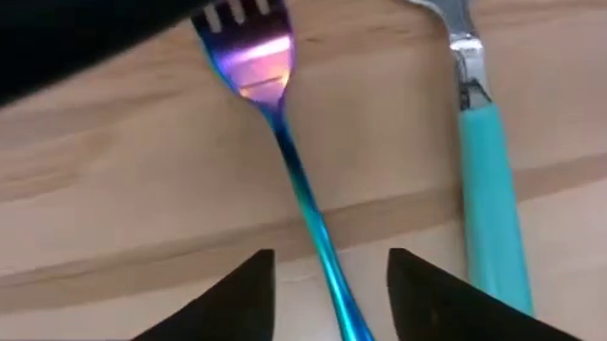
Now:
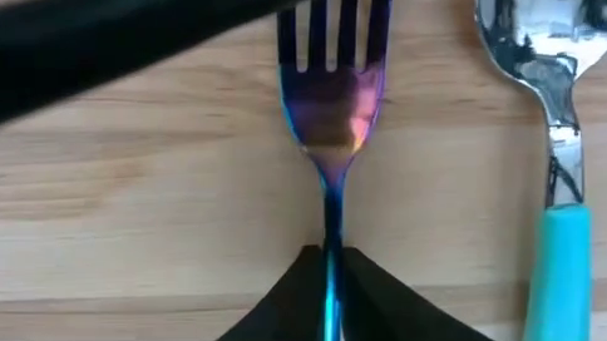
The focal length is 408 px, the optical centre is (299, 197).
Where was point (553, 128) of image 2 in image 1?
[461, 40]
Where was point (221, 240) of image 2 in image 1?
[192, 187]
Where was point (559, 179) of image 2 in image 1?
[470, 85]
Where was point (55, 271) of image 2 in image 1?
[54, 239]
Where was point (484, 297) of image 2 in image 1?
[429, 200]
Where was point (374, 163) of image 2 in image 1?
[311, 97]
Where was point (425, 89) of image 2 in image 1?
[343, 23]
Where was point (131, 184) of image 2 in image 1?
[104, 151]
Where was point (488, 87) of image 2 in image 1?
[397, 12]
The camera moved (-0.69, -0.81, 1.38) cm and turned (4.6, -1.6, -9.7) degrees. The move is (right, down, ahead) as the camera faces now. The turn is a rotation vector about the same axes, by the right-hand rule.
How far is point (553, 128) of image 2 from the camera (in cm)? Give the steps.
Match in image 1: (461, 40)
Lens distortion: small
With the camera's turn undone = (461, 40) rotated by (-4.6, 1.6, 9.7) degrees = (491, 105)
Shift in x = 491 - 553 = -62 px
Pixels from centre = 491 - 299 = 192 px
Depth = (focal length · move right - pixels from centre · move ahead) / shift = (408 · (-0.69) - 192 · 1.38) / (-62) = (-281.52 - 264.96) / (-62) = -546.48 / (-62) = 8.8 cm
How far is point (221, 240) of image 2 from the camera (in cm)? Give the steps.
Match in image 1: (192, 187)
Lens distortion: small
With the camera's turn undone = (192, 187) rotated by (-4.6, 1.6, 9.7) degrees = (205, 203)
Shift in y = 203 - 240 = -37 px
Pixels from centre = 203 - 197 = 6 px
Depth = (focal length · move down - pixels from centre · move ahead) / shift = (408 · (-0.81) - 6 · 1.38) / (-37) = (-330.48 - 8.28) / (-37) = -338.76 / (-37) = 9.2 cm
